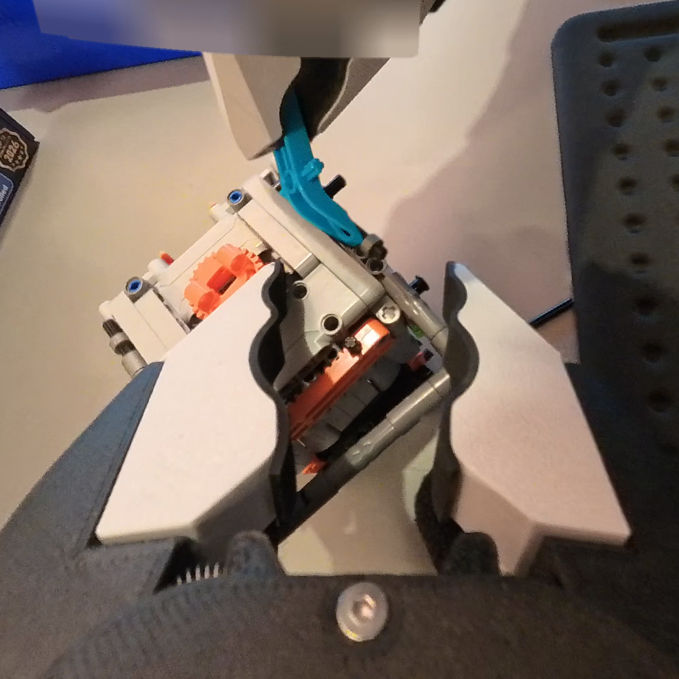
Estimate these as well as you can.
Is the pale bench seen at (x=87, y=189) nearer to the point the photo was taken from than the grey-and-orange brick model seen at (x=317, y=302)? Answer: no
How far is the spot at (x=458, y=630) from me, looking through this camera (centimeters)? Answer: 4.9 cm
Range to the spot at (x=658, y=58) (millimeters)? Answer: 217 mm
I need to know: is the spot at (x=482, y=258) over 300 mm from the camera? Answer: no
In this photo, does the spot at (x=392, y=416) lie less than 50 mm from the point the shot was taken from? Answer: no
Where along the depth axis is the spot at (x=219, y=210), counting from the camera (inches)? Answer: 6.6 in
